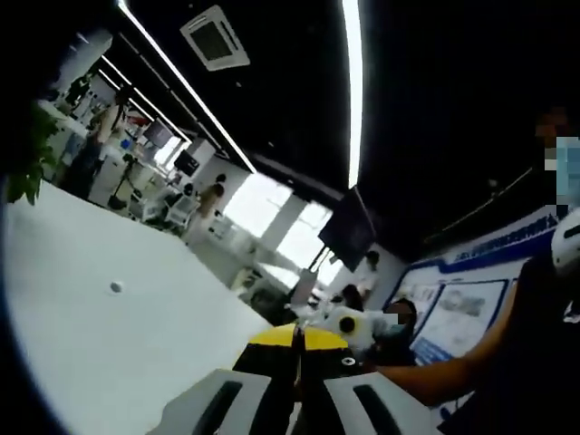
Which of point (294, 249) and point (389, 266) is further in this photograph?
point (294, 249)

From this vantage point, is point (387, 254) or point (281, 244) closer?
point (387, 254)

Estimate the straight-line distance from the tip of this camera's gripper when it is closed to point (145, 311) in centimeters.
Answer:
52.4

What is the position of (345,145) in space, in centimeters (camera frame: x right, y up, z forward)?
(67.7, 133.1, 255.3)

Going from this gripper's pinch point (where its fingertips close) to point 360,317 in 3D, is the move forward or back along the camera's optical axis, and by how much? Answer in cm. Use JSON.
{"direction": "forward", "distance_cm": 10.3}

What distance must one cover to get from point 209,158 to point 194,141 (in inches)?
32.05

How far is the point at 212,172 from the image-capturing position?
571.8 centimetres

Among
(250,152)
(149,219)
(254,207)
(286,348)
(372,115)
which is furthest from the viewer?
(254,207)

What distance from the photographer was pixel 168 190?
8.232 feet

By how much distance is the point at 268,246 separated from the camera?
4.954 meters

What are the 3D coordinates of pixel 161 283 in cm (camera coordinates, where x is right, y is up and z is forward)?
(-51.1, -17.5, 56.3)

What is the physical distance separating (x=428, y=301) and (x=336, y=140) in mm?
2679

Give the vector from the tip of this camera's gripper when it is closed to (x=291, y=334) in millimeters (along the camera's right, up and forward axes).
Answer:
(-2, -7, -24)

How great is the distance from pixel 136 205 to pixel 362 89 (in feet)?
9.347

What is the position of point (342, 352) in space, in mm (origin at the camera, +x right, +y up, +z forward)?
(19, -52, 73)

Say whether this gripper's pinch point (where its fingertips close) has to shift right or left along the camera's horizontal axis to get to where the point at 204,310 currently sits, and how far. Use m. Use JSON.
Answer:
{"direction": "left", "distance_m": 0.360}

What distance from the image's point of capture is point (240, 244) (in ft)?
14.347

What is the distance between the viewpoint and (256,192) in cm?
538.9

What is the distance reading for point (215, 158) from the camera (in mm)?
5877

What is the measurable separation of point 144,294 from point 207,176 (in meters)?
6.256

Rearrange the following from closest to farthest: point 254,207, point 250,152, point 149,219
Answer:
point 149,219 < point 250,152 < point 254,207

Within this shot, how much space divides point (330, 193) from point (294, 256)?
1.781 meters

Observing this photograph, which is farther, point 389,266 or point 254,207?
point 254,207

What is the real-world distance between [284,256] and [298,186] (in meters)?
1.863

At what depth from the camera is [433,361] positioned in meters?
1.190

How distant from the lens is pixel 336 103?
1.847m

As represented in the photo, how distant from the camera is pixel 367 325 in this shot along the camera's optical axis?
221mm
